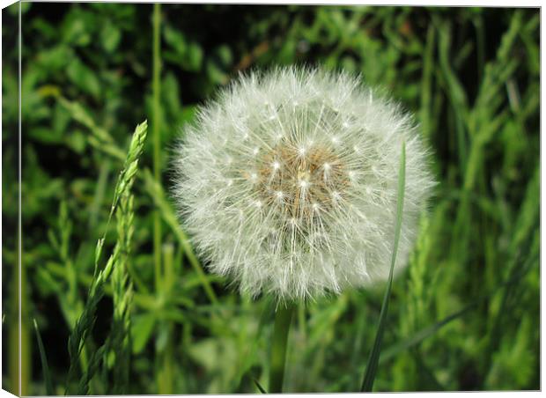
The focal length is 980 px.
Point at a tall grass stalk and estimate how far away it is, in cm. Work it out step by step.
Location: (105, 277)
Edge pixels: (86, 394), (144, 121)
Apparent span = √((144 - 86)² + (394 - 121)²) = 279 px
Physical span ≈ 5.0 cm
Depth = focal length × physical span / apparent span = 980 × 5.0 / 279 = 17.6 cm
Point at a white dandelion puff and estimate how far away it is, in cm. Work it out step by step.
Location: (300, 182)
Edge pixels: (175, 182), (434, 182)
Apparent span = 434 - 175 = 259 px
Physical span ≈ 5.2 cm
Depth = focal length × physical span / apparent span = 980 × 5.2 / 259 = 19.7 cm
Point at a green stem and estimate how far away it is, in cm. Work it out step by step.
Location: (279, 347)
Edge pixels: (274, 392), (284, 305)
Apparent span = √((284 - 274)² + (392 - 305)²) = 88 px
Physical span ≈ 1.7 cm
Depth = focal length × physical span / apparent span = 980 × 1.7 / 88 = 18.9 cm
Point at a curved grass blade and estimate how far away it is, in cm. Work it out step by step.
Location: (385, 305)
Edge pixels: (369, 390), (404, 143)
Apparent span = √((404 - 369)² + (390 - 143)²) = 249 px
Physical span ≈ 4.8 cm
Depth = focal length × physical span / apparent span = 980 × 4.8 / 249 = 18.9 cm
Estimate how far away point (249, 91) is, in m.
0.205
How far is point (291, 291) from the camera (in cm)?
18.7
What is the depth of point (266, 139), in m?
0.197
